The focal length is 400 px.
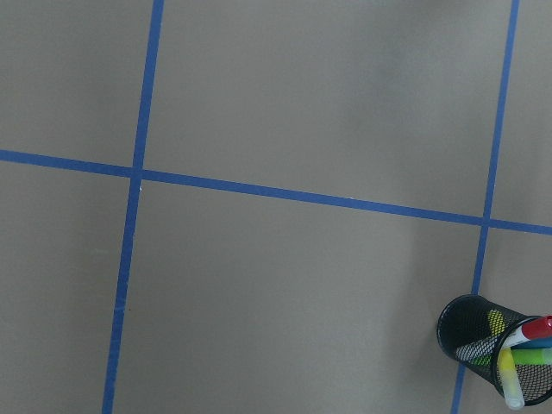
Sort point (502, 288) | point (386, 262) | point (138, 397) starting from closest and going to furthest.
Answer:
point (138, 397), point (386, 262), point (502, 288)

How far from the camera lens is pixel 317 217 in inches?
17.24

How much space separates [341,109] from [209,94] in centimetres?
14.3

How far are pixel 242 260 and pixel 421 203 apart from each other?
0.215m

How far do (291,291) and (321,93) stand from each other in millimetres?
217

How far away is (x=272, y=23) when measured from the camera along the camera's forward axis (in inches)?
16.36

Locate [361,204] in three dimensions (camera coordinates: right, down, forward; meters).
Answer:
(0.096, -0.004, 0.447)

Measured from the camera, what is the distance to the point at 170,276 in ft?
1.348

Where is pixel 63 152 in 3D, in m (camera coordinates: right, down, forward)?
(-0.204, -0.054, 0.384)

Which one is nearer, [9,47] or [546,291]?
[9,47]

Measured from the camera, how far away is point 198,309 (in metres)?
0.418

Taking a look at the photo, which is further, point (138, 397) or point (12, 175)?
point (138, 397)

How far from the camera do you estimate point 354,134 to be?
44.0cm

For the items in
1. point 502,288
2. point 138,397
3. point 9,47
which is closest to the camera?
point 9,47

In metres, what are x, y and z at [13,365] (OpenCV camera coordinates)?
(-0.256, 0.153, 0.387)

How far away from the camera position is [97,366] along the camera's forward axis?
0.403 meters

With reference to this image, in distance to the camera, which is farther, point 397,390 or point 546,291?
point 546,291

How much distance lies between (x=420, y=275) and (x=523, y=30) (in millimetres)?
317

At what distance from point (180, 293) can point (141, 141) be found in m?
0.160

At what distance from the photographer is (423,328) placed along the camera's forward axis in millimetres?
471

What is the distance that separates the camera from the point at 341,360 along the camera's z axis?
45.3cm

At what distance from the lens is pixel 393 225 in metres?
0.456

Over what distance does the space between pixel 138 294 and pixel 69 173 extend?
0.447 ft
